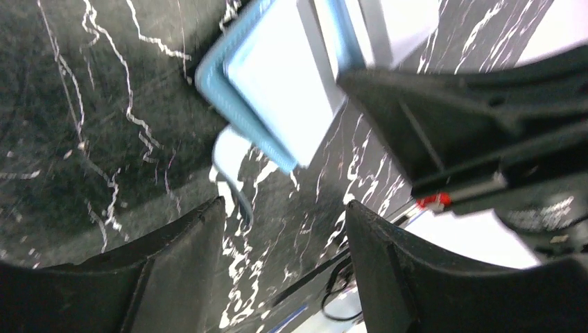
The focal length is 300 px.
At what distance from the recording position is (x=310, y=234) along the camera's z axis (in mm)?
300

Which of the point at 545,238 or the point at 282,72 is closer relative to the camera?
the point at 282,72

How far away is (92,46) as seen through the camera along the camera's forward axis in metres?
0.097

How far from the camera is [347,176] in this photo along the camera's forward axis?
0.282 m

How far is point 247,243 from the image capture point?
0.750ft

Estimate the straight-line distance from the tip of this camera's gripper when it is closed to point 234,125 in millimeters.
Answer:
48

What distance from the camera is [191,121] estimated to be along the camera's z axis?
0.138 metres

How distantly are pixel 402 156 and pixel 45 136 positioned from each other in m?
0.176

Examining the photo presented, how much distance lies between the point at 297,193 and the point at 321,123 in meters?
0.069

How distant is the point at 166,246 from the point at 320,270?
328mm

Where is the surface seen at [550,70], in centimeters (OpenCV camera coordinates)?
(12.5, -4.7, 14.2)

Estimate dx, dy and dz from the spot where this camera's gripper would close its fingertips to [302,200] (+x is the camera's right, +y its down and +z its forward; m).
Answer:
(0.014, 0.008, 0.100)

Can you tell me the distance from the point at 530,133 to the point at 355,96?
89mm

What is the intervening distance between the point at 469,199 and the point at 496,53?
0.319m

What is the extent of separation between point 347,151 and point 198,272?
0.175 metres

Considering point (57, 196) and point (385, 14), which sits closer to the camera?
point (57, 196)

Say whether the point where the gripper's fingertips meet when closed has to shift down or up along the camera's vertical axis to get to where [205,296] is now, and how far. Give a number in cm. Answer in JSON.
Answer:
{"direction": "down", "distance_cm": 3.3}

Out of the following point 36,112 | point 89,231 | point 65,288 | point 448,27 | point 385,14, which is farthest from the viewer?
point 448,27

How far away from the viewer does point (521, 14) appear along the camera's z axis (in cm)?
36.5

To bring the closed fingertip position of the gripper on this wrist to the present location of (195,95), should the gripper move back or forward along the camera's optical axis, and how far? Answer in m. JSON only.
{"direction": "back", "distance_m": 0.018}

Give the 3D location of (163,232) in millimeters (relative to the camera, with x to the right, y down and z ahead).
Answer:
(-41, 21, 99)

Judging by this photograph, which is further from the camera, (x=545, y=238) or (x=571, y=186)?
(x=545, y=238)

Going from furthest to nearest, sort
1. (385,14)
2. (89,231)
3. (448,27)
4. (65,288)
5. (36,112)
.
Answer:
(448,27) → (385,14) → (89,231) → (36,112) → (65,288)

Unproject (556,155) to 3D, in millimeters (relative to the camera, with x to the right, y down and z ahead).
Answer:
(130, -7, 144)

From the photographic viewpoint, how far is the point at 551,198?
0.150m

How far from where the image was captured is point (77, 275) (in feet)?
0.154

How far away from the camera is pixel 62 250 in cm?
12.9
